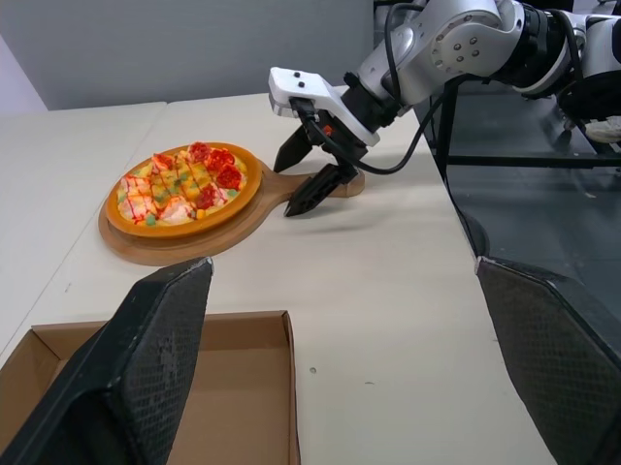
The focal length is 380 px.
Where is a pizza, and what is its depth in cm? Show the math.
Position in the image: (184, 186)
Edges: (117, 204), (246, 166)
Size in pixels = sqrt((246 - 117)^2 + (204 - 166)^2) = 134 px
True size: about 14.3 cm
Distance = focal length * true size / size in pixels = 380 * 14.3 / 134 = 40.6 cm
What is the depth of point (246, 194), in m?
0.40
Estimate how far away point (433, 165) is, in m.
0.44
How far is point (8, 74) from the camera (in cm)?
76.1
